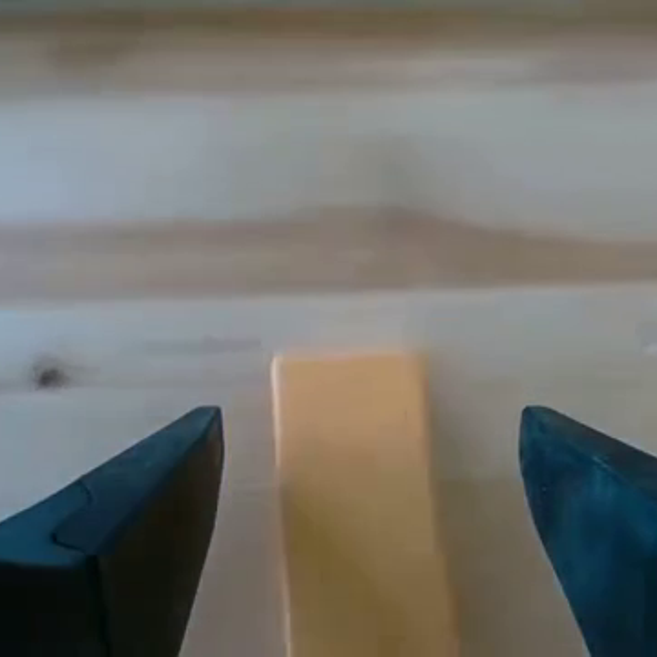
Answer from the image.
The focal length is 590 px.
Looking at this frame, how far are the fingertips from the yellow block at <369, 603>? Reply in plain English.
The yellow block at <369, 603> sits 3.3 cm from the gripper's fingertips.
